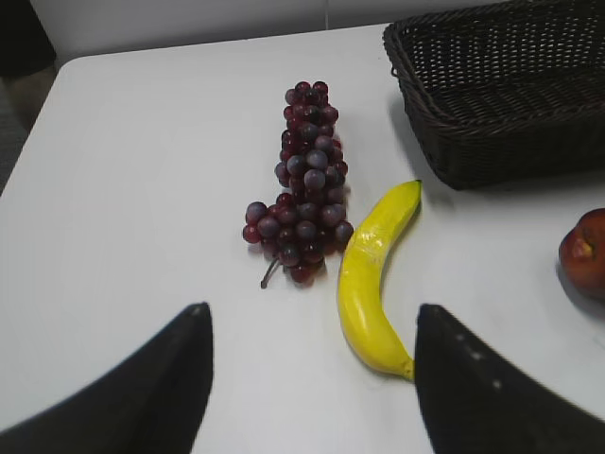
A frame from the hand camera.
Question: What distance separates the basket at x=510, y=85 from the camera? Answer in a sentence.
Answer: Measured from the camera, the basket at x=510, y=85 is 50.1 cm away.

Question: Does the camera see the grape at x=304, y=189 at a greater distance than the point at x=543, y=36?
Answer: No.

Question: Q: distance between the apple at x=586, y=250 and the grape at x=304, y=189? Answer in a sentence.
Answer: The real-world distance between the apple at x=586, y=250 and the grape at x=304, y=189 is approximately 21.0 cm.

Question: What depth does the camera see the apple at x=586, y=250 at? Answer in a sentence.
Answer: In this image, the depth of the apple at x=586, y=250 is roughly 31.9 cm.

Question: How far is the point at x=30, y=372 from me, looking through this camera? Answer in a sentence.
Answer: The estimated depth of the point at x=30, y=372 from the camera is 34.9 cm.

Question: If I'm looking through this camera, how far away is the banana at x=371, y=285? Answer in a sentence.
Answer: Seen from the camera, the banana at x=371, y=285 lies at a depth of 34.0 cm.

